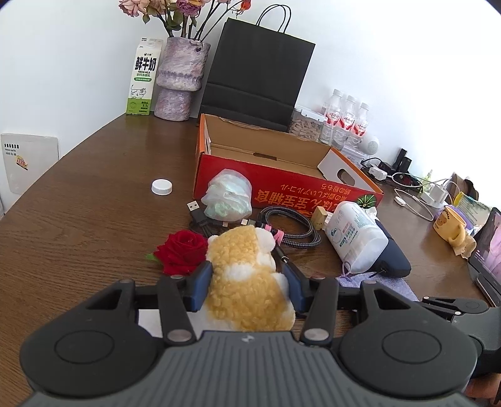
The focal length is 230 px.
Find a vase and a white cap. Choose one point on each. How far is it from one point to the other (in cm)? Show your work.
Vase: pixel (178, 81), depth ≈ 53.4 cm
White cap: pixel (162, 186), depth ≈ 31.2 cm
Difference across the image ≈ 31.3 cm
Depth difference = 53.4 − 31.2 = 22.2 cm
Distance = √(difference across the image² + depth difference²) = √(31.3² + 22.2²) = 38.4 cm
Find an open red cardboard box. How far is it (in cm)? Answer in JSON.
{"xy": [282, 194], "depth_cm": 33.9}
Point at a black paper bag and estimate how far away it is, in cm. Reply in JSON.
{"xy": [257, 72], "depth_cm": 55.6}
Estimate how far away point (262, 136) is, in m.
0.512
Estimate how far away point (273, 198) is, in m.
0.341
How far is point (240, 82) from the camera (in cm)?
56.8
